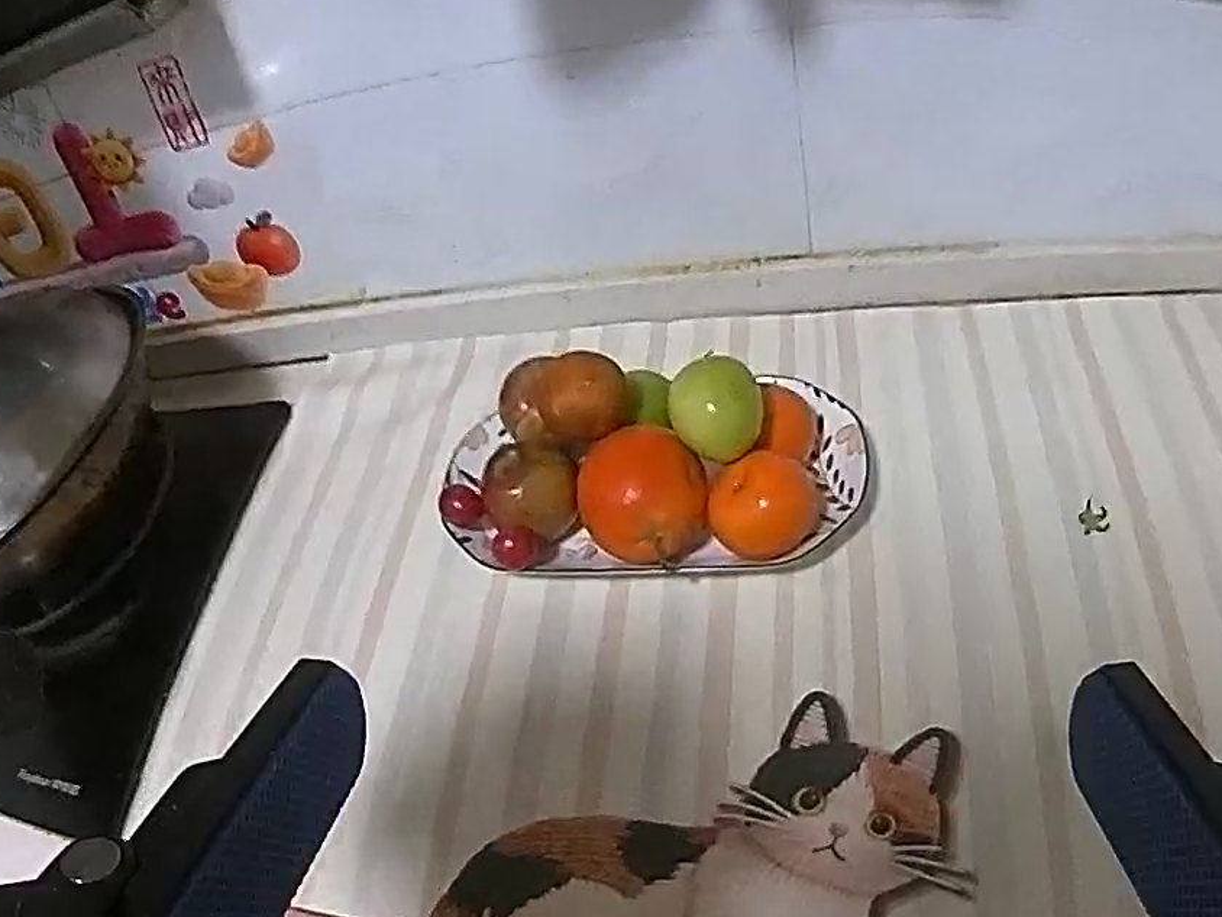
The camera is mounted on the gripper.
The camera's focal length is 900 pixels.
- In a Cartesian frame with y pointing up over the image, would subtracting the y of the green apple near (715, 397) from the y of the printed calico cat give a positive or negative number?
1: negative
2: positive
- 1
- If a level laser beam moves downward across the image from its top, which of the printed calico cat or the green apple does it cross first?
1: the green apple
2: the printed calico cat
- 1
